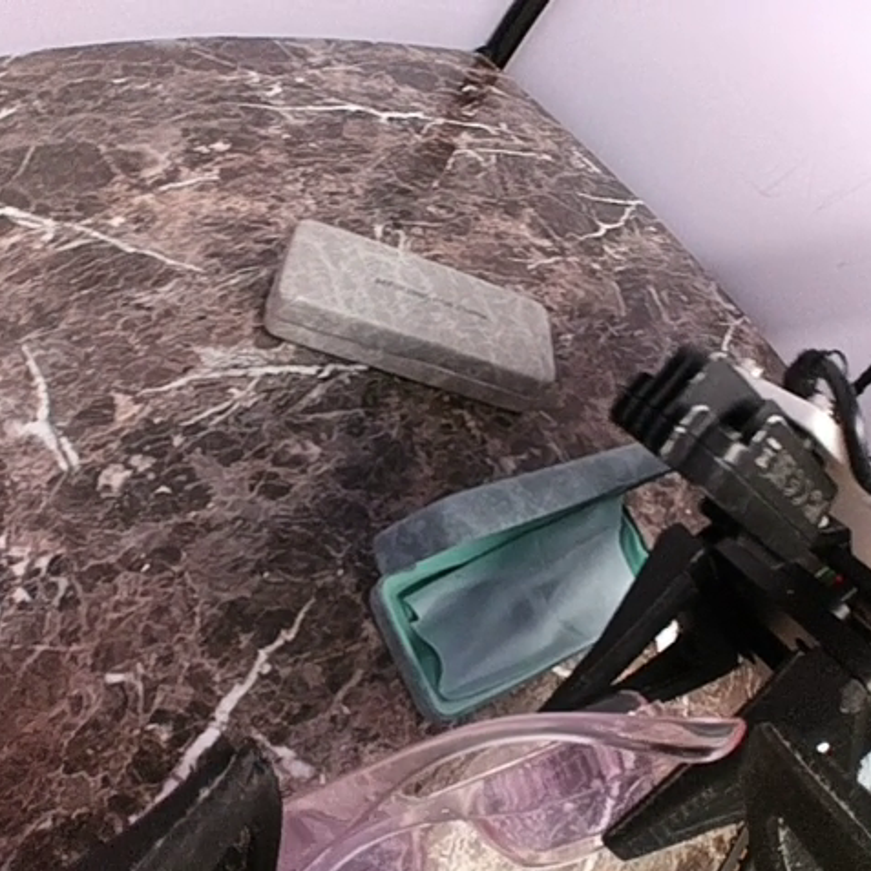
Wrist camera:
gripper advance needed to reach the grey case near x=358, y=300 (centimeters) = 24.3
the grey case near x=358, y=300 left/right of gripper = left
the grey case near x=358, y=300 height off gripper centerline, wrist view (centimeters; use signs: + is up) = +2.8
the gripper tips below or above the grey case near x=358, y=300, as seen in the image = below
